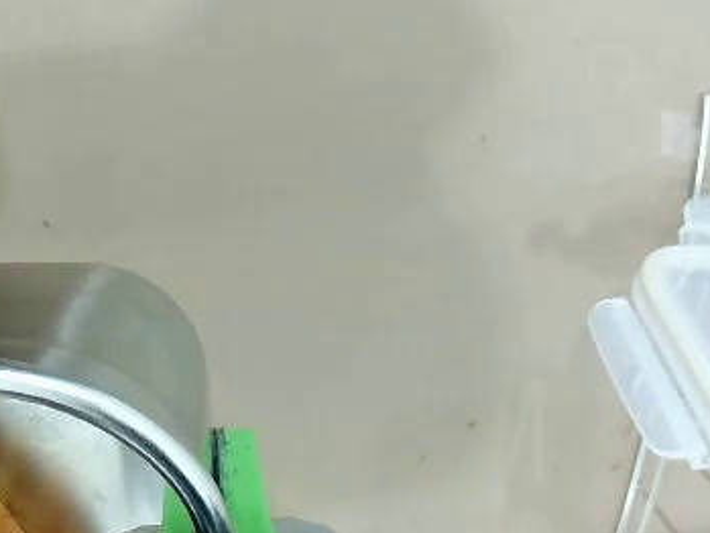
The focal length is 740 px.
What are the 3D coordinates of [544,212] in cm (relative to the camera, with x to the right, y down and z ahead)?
(7.2, -2.1, 27.7)

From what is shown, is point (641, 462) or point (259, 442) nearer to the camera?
point (259, 442)

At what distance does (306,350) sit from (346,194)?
0.205 feet

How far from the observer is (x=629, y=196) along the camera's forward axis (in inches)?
10.98

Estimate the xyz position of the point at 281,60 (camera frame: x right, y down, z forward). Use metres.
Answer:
(-0.024, -0.071, 0.247)

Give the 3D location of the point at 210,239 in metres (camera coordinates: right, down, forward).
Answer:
(-0.052, -0.010, 0.263)

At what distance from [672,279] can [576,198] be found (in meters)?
0.05

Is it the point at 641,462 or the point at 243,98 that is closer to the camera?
the point at 243,98

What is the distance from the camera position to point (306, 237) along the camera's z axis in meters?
0.27

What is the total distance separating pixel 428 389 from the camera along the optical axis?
29.3 centimetres

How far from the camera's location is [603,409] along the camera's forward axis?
12.11 inches

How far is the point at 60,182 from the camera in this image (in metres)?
0.25

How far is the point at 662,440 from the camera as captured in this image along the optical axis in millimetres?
179

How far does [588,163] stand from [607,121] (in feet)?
0.06

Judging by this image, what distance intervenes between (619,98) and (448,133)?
70 millimetres

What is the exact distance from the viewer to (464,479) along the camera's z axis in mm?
309

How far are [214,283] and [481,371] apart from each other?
0.366 feet

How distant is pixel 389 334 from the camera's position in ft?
0.93

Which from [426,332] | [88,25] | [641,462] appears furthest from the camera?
[641,462]

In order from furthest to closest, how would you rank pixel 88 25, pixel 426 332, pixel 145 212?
pixel 426 332, pixel 145 212, pixel 88 25

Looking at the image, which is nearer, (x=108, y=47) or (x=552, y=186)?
(x=108, y=47)

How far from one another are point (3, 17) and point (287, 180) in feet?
0.39

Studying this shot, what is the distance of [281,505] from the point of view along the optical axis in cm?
30.2
